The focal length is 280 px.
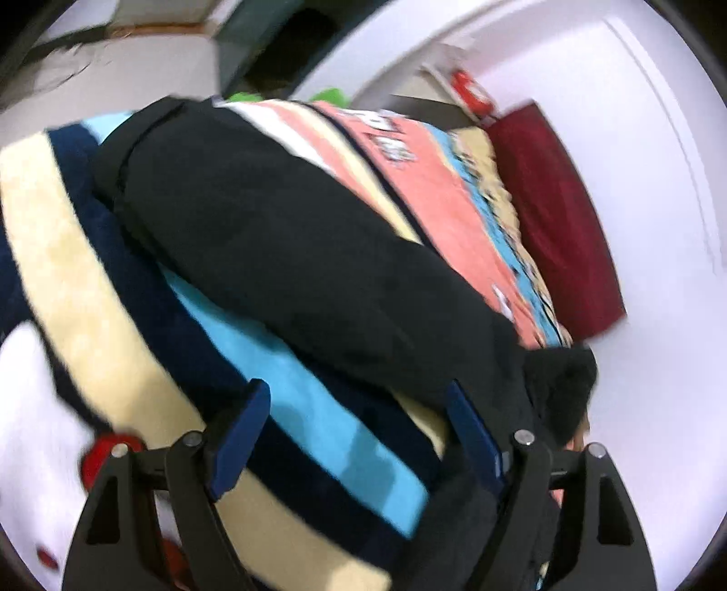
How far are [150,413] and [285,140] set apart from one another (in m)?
0.275

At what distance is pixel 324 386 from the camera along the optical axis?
18.1 cm

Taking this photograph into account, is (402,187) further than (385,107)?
No

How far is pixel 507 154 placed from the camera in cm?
113.8

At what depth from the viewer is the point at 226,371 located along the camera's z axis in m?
0.136

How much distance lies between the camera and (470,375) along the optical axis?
0.188m

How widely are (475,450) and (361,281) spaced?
11.9 centimetres

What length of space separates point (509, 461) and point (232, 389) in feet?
0.434

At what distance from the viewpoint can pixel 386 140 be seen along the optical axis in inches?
18.43

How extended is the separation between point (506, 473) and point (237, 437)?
0.081m

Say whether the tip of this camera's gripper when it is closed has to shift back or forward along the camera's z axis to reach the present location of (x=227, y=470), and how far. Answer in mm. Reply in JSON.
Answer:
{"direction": "back", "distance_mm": 66}

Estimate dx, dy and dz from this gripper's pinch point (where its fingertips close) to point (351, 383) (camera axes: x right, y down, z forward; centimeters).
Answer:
(-0.6, 2.1, 6.5)

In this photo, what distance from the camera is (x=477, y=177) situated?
103.2 cm

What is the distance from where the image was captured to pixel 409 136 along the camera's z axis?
1.896 feet

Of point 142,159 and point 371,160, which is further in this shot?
point 371,160

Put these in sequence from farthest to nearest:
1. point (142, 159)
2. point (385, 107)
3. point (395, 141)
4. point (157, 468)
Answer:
point (385, 107)
point (395, 141)
point (142, 159)
point (157, 468)

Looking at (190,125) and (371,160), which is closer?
(190,125)

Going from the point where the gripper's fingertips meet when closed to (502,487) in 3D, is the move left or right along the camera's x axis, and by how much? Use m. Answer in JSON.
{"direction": "right", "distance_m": 0.039}

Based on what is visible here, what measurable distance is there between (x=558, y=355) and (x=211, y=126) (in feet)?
1.901

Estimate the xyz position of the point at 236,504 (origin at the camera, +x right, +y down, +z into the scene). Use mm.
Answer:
(-60, 97, 101)

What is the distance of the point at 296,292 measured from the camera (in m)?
0.143

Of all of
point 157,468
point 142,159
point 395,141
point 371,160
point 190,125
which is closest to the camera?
point 157,468

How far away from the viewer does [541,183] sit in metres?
1.128

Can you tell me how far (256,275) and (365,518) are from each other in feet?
0.552

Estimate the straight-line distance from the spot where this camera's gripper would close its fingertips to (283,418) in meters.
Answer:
0.059

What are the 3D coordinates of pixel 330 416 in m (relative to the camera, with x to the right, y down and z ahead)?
(-0.019, 0.073, 0.173)

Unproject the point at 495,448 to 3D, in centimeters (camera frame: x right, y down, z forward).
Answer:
(4.0, 4.2, 6.7)
